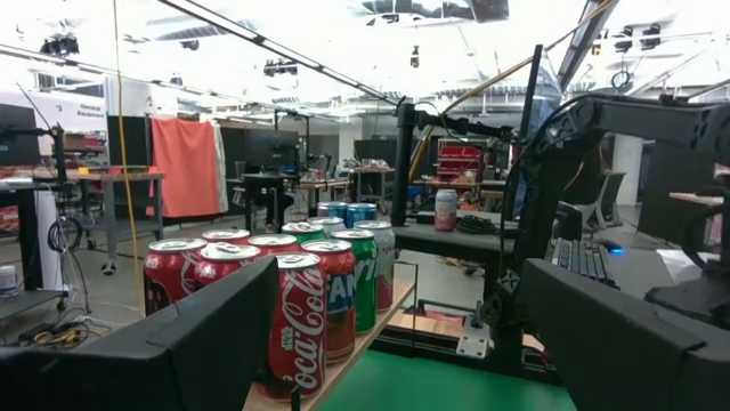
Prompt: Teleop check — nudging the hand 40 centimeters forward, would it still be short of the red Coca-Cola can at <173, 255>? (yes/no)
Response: no

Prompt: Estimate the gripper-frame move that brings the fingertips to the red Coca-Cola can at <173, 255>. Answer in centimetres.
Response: Measured from the fingertips in the gripper frame, the red Coca-Cola can at <173, 255> lies 19.9 centimeters to the left, 10.8 centimeters down and 22.1 centimeters forward.

